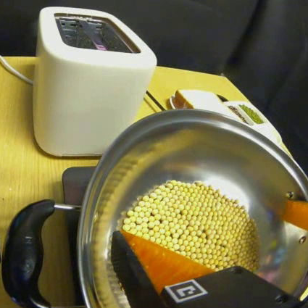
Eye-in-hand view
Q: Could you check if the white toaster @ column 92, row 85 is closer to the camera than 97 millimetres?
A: no
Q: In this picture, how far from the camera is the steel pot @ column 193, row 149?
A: 257 millimetres
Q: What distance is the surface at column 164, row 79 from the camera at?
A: 512 millimetres
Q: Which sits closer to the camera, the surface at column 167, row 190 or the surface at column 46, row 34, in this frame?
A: the surface at column 46, row 34
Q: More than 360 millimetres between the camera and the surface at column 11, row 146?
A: no
